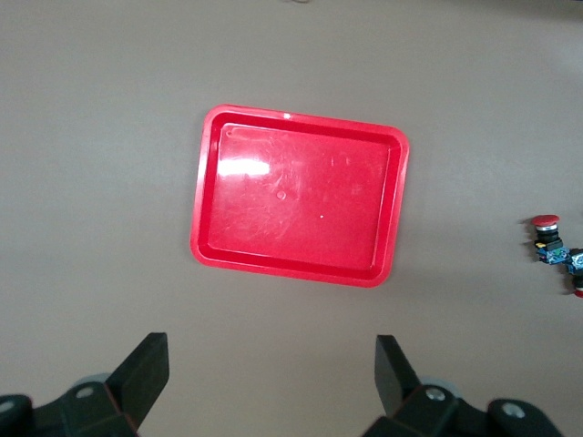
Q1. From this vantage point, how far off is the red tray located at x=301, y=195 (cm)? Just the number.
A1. 59.8

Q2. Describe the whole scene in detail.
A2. An empty red rectangular tray with rounded corners lies on a plain grey surface, with a bright reflection on its base. Two black gripper fingers reach in from the bottom left and bottom right corners. At the right edge is a small object with red, black and blue patterned parts, partly cut off by the frame.

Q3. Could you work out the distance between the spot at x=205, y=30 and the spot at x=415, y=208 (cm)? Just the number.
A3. 46.0

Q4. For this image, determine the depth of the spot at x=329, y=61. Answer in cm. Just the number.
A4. 58.2

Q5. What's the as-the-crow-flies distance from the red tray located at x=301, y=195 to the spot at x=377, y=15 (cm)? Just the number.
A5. 32.1

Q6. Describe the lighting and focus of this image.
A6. Evenly lit, mostly sharp, some glare

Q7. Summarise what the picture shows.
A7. A view from above of an empty red tray on a grey surface, with black gripper fingers at the bottom and a small multicoloured object at the right edge.

